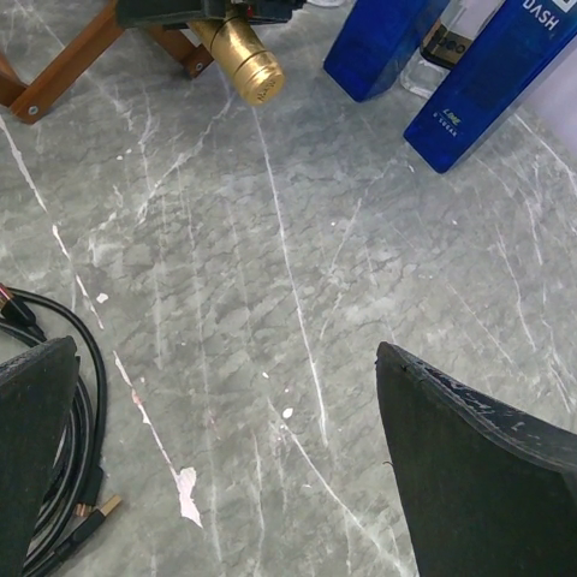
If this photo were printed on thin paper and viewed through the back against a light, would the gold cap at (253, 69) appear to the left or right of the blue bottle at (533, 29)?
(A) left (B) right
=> (B)
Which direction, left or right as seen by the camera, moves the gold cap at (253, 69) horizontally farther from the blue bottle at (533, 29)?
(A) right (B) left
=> (B)
